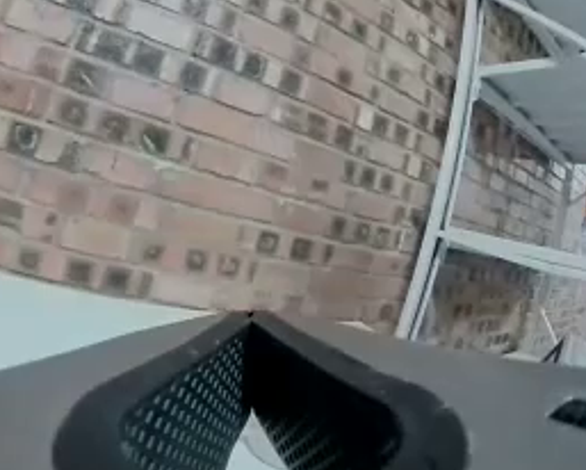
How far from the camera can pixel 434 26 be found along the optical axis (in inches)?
30.38

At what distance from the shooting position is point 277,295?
715 mm

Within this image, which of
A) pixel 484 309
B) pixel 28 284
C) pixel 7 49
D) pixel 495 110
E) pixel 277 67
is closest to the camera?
pixel 7 49

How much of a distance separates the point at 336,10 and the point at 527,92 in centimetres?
59.9

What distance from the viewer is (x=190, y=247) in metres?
0.594

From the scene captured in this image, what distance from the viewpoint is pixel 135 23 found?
0.439 m

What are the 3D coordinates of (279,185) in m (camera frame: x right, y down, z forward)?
(-0.025, -0.091, 0.650)

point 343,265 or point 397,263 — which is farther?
point 397,263

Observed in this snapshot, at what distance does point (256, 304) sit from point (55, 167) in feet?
1.450

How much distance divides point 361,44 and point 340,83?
11.0cm

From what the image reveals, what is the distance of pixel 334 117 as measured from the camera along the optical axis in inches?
26.61

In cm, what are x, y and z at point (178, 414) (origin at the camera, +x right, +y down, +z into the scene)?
(-2.6, 4.4, 8.0)

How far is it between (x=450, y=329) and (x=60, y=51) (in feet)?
4.184

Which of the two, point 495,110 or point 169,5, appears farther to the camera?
point 495,110

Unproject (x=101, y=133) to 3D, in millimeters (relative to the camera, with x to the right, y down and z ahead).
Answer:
(-297, -145, 466)

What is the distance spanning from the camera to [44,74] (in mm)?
396

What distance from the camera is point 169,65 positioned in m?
0.488

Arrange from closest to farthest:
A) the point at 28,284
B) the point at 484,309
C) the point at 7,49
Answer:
the point at 7,49, the point at 28,284, the point at 484,309

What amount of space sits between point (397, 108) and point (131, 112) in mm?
592

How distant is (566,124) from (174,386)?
131.4 cm

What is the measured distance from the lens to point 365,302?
33.64 inches

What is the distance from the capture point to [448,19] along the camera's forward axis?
79.6 cm

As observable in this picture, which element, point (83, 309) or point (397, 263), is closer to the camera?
point (83, 309)
